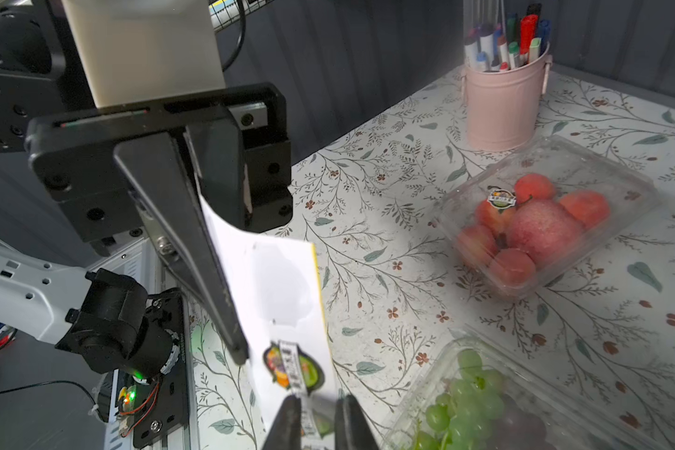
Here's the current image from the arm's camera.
The sticker at (502, 199) closer than 500 mm to the fingertips? Return a boolean. true
Is the TCP nearer the red-fruit box at (524, 221) or the pink pen cup? red-fruit box
